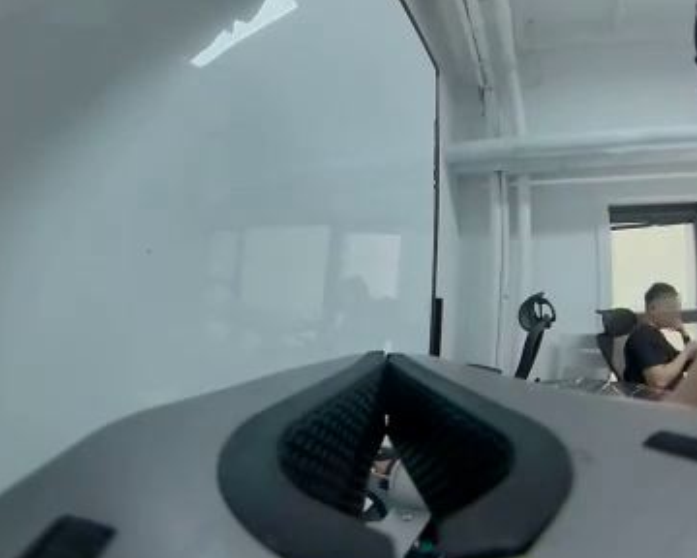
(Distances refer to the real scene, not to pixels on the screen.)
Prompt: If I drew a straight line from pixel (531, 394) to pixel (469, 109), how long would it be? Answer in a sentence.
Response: The vector from pixel (531, 394) to pixel (469, 109) has a length of 2.60 metres.

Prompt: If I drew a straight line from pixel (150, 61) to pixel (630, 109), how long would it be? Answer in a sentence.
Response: The vector from pixel (150, 61) to pixel (630, 109) has a length of 2.83 metres.

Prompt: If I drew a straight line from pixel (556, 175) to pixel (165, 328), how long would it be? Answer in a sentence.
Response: The vector from pixel (556, 175) to pixel (165, 328) has a length of 2.51 metres.

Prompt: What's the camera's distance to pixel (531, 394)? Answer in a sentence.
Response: From where the picture was taken, pixel (531, 394) is about 0.07 metres away.

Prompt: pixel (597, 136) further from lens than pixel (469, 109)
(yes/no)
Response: no

